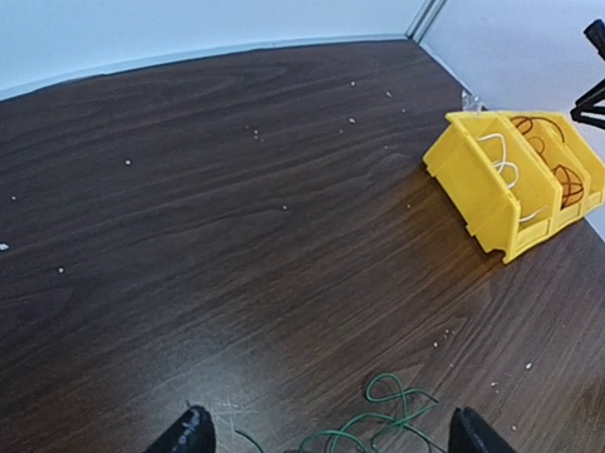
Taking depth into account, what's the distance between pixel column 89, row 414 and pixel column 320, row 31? 61.3 cm.
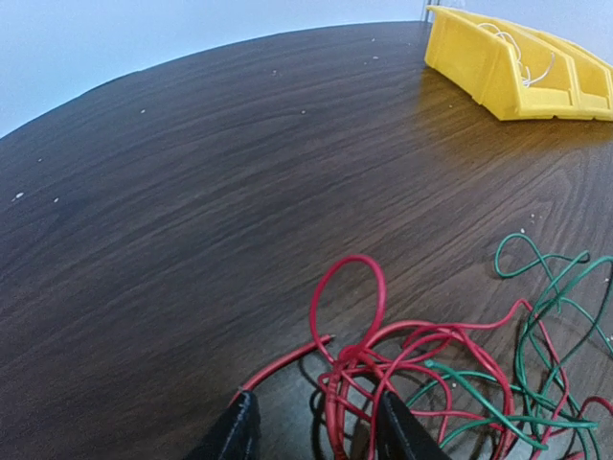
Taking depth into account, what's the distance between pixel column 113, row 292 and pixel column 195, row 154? 11.6 cm.
